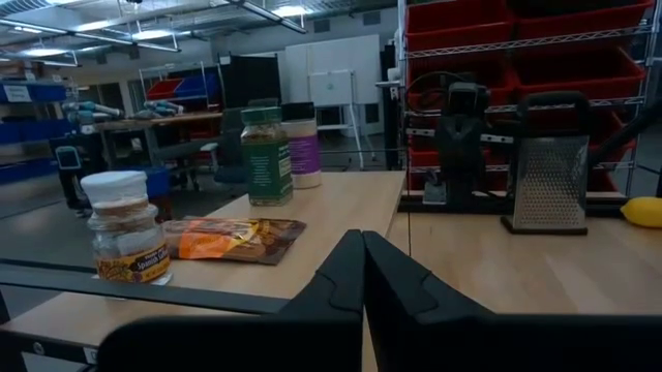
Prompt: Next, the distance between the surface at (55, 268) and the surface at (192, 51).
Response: 401.9 cm

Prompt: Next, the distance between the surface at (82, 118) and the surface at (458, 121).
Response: 408.8 cm

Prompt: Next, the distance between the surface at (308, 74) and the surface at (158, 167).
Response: 255.8 cm

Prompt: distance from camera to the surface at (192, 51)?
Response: 533.1 cm

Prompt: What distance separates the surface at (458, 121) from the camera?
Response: 54.8 cm

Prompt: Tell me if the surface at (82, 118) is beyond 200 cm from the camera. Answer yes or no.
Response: yes

